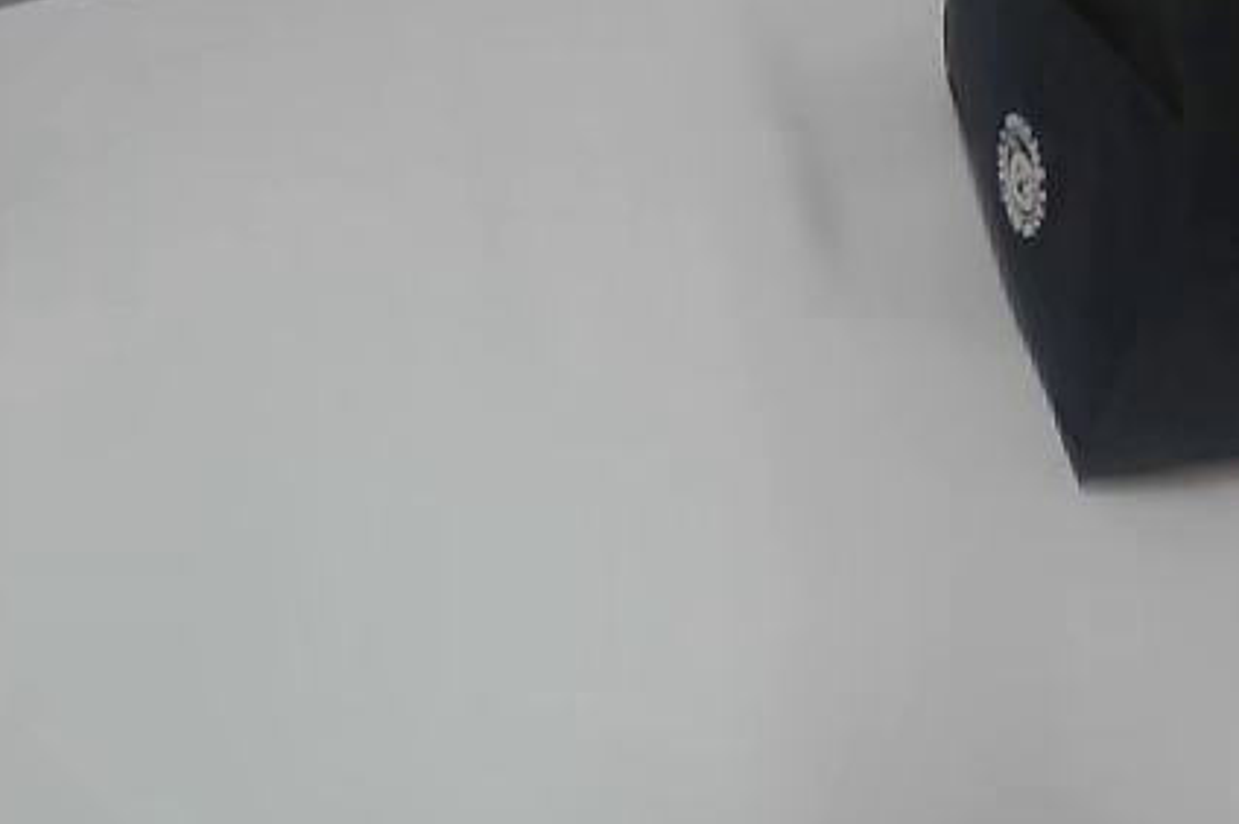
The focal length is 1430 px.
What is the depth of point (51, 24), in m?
0.58
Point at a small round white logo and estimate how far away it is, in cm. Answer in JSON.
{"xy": [1018, 173], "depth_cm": 33.1}
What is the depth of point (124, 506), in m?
0.41
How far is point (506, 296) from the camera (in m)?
0.43
